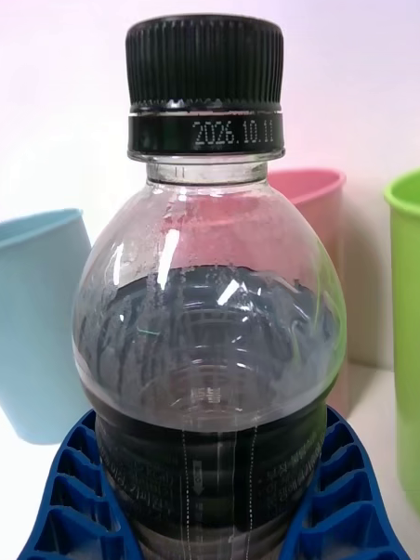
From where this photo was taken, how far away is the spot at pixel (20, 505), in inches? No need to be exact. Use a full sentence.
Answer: In this image, the depth of the spot at pixel (20, 505) is roughly 13 in.
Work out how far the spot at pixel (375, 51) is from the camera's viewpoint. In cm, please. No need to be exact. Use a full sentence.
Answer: From the viewpoint of this photo, the spot at pixel (375, 51) is 29 cm away.
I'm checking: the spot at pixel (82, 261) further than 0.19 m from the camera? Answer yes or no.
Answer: yes
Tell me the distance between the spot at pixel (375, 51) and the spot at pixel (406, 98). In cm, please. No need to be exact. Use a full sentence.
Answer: The actual distance between the spot at pixel (375, 51) and the spot at pixel (406, 98) is close to 4 cm.
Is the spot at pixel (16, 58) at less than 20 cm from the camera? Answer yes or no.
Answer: no
